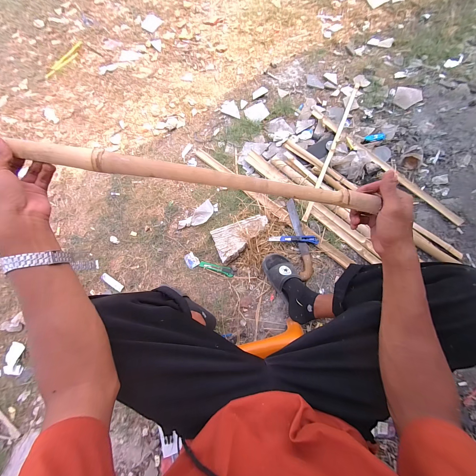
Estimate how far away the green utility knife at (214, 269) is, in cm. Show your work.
Opposite edges: (199, 264), (234, 274)
Real span parallel to the image plane ≈ 14.3 cm
Span in pixels = sqrt((234 - 199)^2 + (274 - 264)^2) = 36 px
Focal length ≈ 200 px
Depth = focal length * real span / span in pixels = 200 * 14.3 / 36 = 79.4 cm
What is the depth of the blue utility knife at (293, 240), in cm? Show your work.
Opposite edges: (268, 237), (319, 241)
Real span parallel to the image plane ≈ 19.2 cm
Span in pixels = sqrt((319 - 268)^2 + (241 - 237)^2) = 51 px
Depth = focal length * real span / span in pixels = 200 * 19.2 / 51 = 75.3 cm
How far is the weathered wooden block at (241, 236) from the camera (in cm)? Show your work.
Opposite edges: (213, 241), (268, 220)
Real span parallel to the image plane ≈ 22.9 cm
Span in pixels = sqrt((268 - 213)^2 + (241 - 220)^2) = 59 px
Depth = focal length * real span / span in pixels = 200 * 22.9 / 59 = 77.6 cm
